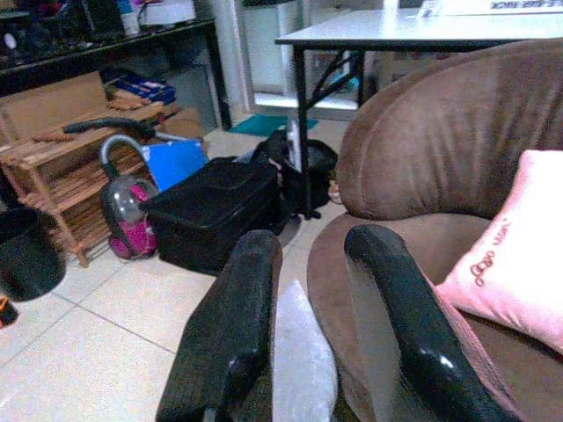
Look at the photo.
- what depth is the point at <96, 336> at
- Somewhere near 110.3 cm.
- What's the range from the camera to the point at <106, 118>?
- 130.5 cm or so.
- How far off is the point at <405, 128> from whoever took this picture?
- Close to 76.8 cm.
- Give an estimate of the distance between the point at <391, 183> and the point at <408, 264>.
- roughly 74.5 cm
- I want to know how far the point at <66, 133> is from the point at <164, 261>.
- 56.8 cm
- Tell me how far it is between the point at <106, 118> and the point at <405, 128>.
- The distance is about 105.7 cm.
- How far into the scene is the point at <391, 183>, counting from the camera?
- The point at <391, 183> sits about 78.6 cm away.
